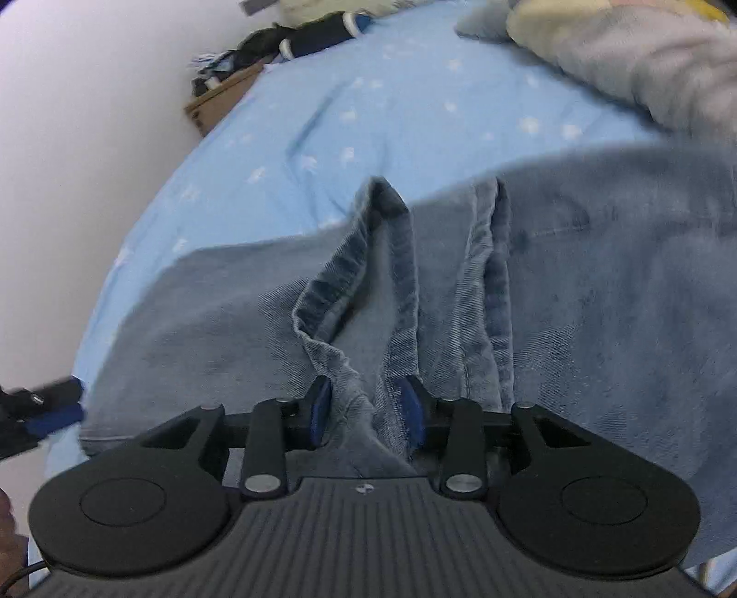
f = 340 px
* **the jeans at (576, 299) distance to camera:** 4.7 inches
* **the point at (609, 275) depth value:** 4.6 inches
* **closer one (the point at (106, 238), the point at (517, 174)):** the point at (517, 174)
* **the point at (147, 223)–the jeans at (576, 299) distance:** 25.7 inches
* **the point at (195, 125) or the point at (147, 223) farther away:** the point at (195, 125)
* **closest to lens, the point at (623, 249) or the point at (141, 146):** the point at (623, 249)
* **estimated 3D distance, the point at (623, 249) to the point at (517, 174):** 2.8 inches
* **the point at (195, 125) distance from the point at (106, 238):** 24.5 inches
